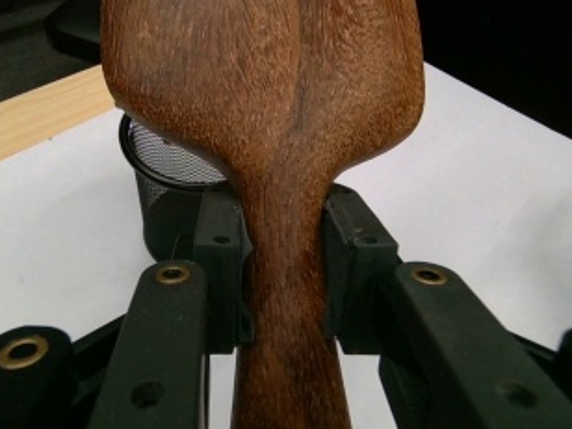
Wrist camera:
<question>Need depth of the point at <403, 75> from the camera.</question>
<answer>Approximately 10.9 centimeters.</answer>
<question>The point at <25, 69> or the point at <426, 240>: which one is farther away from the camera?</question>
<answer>The point at <25, 69>.</answer>
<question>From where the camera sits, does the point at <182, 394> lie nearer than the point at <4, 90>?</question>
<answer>Yes.</answer>
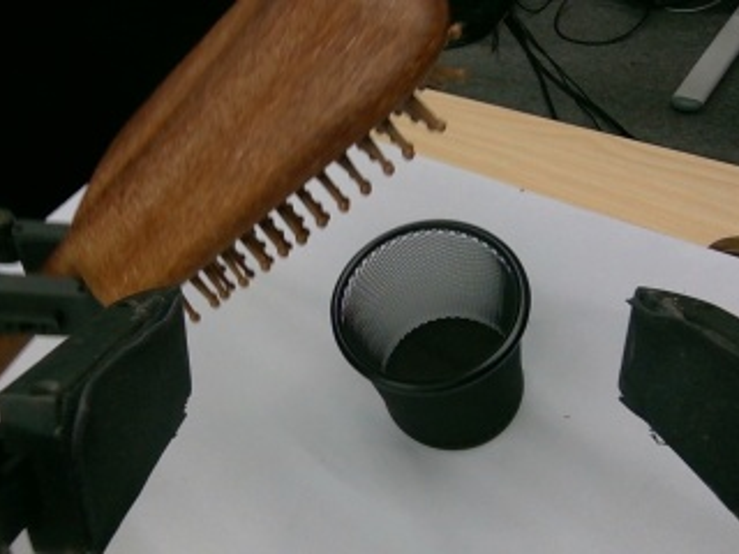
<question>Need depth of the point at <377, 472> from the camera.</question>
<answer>Approximately 28.6 centimeters.</answer>
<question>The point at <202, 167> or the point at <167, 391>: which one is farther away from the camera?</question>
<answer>The point at <202, 167>.</answer>
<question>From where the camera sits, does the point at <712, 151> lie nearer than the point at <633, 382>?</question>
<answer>No.</answer>
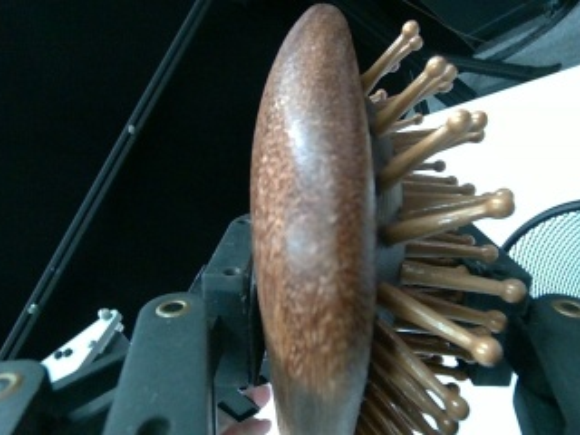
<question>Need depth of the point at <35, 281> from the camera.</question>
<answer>Approximately 105.4 centimeters.</answer>
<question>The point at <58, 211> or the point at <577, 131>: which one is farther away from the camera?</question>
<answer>The point at <58, 211>.</answer>
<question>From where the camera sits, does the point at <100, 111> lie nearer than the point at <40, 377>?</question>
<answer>No.</answer>
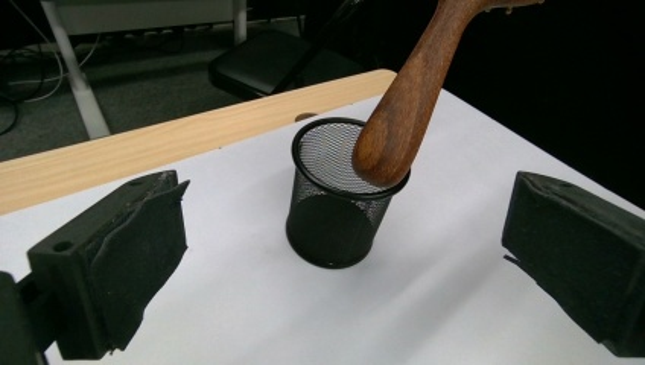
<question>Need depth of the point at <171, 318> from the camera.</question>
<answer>Approximately 23.8 centimeters.</answer>
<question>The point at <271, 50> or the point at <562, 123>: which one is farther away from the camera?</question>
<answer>The point at <271, 50>.</answer>
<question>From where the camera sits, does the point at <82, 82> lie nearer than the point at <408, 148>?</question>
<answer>No.</answer>
